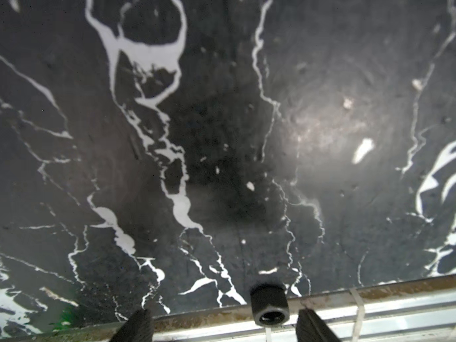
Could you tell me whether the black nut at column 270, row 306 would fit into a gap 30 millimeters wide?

yes

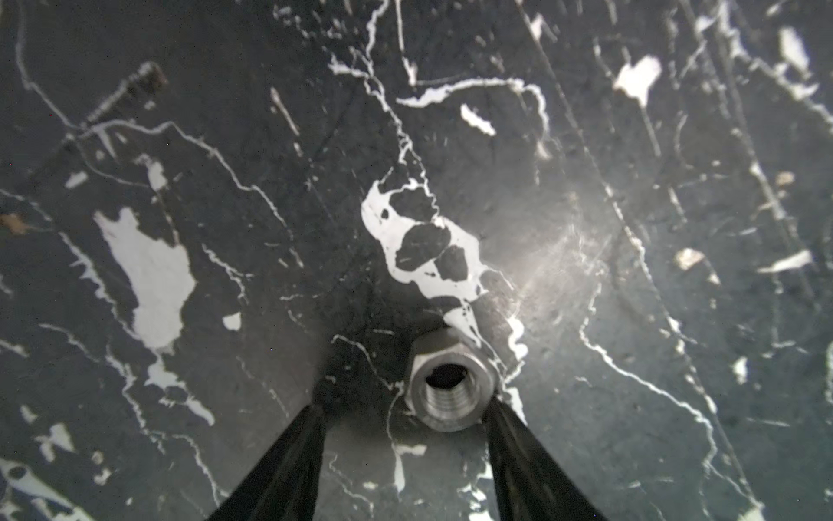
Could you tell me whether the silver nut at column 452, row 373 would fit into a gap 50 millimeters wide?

yes

